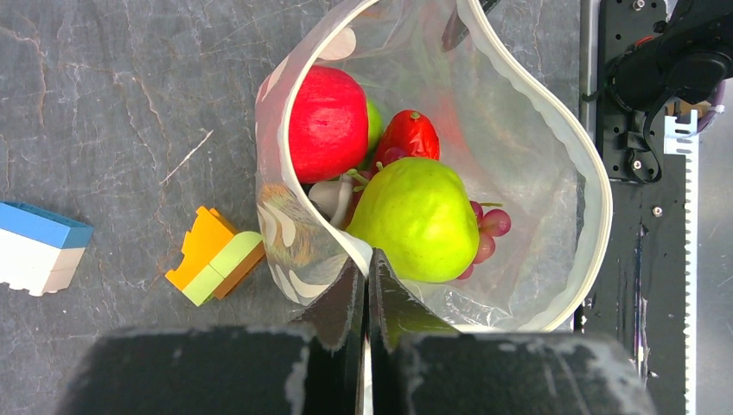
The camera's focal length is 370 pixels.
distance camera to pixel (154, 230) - 13.4 in
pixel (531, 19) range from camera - 15.4 in
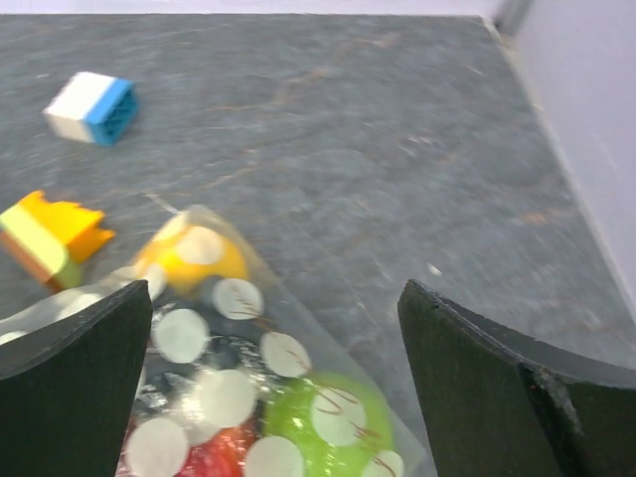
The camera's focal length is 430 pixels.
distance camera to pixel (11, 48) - 18.8 in
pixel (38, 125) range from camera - 16.3 in
